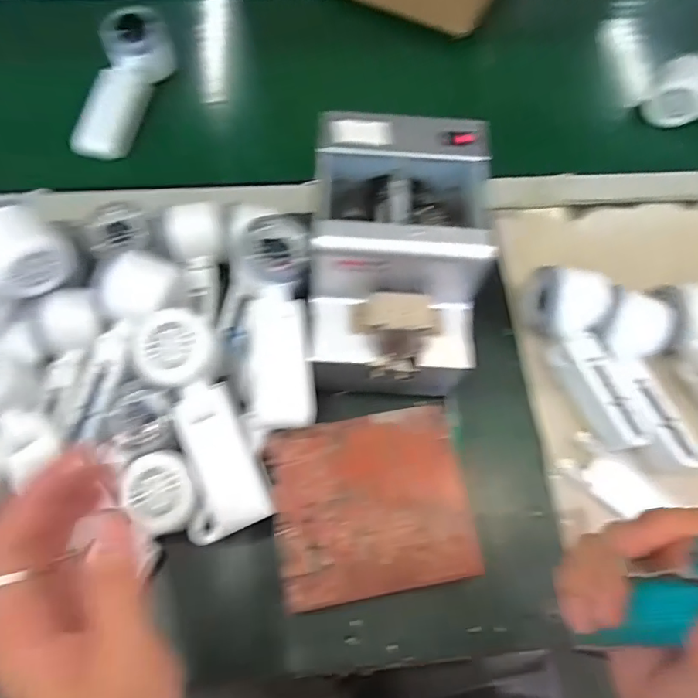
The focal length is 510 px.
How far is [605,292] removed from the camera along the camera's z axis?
451mm

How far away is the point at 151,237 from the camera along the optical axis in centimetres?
45.0

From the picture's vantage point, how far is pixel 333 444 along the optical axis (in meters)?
0.394

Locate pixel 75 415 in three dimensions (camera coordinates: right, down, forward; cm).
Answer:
(-21.1, 5.1, 38.9)

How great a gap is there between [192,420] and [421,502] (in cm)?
18.2

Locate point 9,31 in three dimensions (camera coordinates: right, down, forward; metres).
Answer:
(-0.514, -0.481, 0.775)

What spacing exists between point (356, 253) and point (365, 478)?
168 millimetres

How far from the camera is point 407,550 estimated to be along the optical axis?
14.83 inches

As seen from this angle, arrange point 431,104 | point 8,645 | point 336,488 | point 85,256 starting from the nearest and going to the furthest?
1. point 8,645
2. point 336,488
3. point 85,256
4. point 431,104

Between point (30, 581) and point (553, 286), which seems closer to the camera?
point (30, 581)

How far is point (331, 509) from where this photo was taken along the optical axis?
1.245 feet

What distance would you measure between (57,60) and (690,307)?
37.64 inches

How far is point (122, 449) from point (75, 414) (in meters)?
0.050

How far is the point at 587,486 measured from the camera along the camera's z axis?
43.6 cm

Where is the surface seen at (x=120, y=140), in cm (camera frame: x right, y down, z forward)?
(-24.4, -22.3, 54.9)

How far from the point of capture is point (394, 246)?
0.354m

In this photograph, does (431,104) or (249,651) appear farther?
(431,104)

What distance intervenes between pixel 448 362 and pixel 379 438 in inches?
3.11

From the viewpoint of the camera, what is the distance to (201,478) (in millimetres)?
368

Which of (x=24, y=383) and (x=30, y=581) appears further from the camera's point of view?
(x=24, y=383)

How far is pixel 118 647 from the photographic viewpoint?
0.211 meters

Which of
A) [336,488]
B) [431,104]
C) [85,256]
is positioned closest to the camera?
[336,488]

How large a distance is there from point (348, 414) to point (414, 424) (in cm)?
7.5
